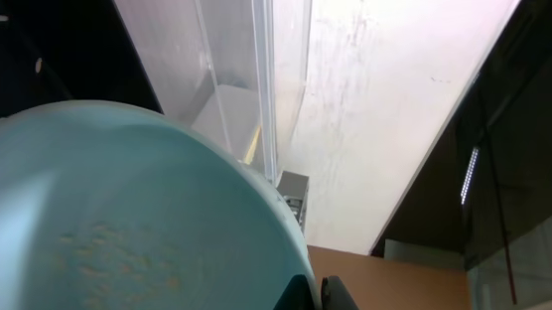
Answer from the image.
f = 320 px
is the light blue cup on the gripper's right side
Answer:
no
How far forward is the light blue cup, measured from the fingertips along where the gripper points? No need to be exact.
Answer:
4 centimeters
